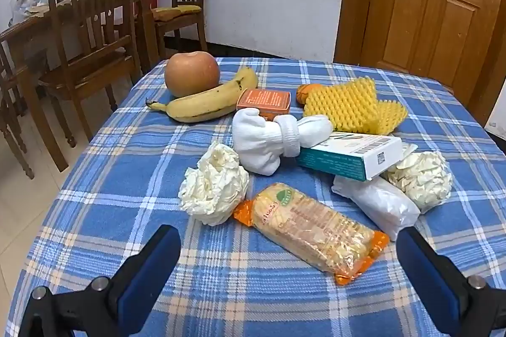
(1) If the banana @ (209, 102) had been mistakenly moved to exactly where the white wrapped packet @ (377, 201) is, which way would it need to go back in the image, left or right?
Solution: Left.
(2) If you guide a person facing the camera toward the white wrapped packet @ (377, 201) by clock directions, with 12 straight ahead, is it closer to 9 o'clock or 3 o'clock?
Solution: 9 o'clock.
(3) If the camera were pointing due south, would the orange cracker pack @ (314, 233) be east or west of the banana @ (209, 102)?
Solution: West.
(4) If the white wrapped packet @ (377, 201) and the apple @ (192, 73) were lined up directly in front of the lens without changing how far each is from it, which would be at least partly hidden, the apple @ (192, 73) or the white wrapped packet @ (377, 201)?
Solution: The apple.
